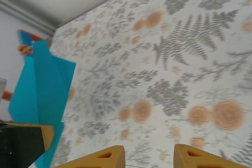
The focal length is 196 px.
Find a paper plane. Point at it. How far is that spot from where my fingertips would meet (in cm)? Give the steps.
Where the fingertips would meet: at (149, 155), depth ~ 9.4 cm
Paper plane: at (44, 89), depth ~ 29.4 cm
Forward = object depth - fingertip depth = 29.4 - 9.4 = 20.0 cm
Right of the fingertips ~ -15.8 cm
Down from the fingertips ~ -2.6 cm
Distance = sqrt(forward**2 + right**2 + down**2) = sqrt(20.0**2 + (-15.8)**2 + (-2.6)**2) = 25.6 cm
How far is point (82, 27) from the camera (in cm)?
61.0
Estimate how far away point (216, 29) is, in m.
0.31
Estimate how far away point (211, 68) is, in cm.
29.3
